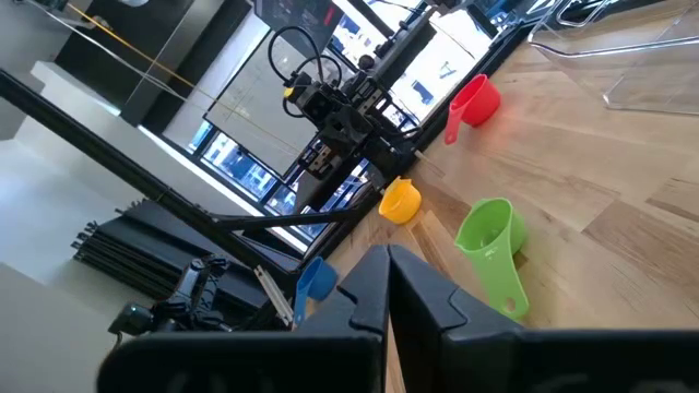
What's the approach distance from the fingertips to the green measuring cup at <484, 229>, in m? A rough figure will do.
0.24 m.
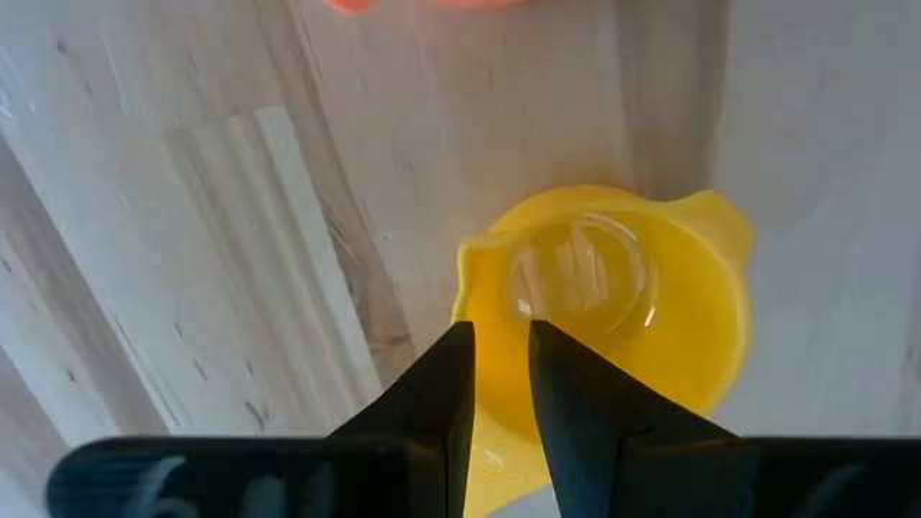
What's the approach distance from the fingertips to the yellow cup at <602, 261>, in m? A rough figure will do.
0.03 m.
